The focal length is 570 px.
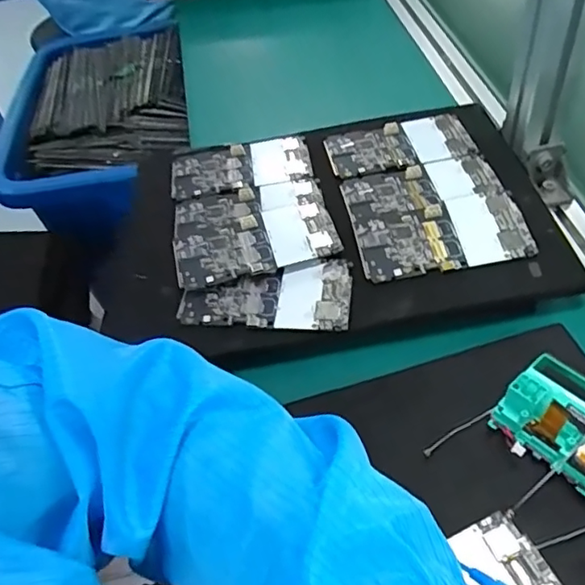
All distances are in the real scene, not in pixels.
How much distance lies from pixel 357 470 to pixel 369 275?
0.19 metres

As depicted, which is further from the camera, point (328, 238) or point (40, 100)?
point (40, 100)

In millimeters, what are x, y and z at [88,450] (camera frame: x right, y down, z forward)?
(-92, 71, 256)

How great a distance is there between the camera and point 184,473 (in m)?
0.28

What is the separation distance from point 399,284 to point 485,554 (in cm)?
19.3

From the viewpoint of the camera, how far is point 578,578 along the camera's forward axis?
30.8 centimetres

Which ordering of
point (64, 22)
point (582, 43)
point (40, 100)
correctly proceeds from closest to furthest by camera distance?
point (582, 43)
point (40, 100)
point (64, 22)

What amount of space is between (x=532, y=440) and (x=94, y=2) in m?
1.25

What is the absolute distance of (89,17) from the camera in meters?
1.25

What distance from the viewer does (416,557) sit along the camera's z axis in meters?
0.25

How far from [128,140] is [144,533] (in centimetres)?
66.7

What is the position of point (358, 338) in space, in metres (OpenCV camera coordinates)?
(0.050, 0.034, 0.426)

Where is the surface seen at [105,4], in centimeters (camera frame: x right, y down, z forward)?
(-40.5, -62.3, 123.0)

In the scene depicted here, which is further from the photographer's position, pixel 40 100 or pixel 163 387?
pixel 40 100

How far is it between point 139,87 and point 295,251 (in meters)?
0.61

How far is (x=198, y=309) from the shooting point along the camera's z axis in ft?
1.45

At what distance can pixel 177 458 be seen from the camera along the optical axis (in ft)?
0.92

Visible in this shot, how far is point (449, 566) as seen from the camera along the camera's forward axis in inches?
10.37

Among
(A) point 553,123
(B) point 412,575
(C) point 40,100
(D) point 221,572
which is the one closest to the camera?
(B) point 412,575

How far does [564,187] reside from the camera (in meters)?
0.51

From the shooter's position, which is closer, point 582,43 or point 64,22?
point 582,43

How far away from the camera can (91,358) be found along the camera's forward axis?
0.29 metres

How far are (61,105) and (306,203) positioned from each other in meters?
0.61
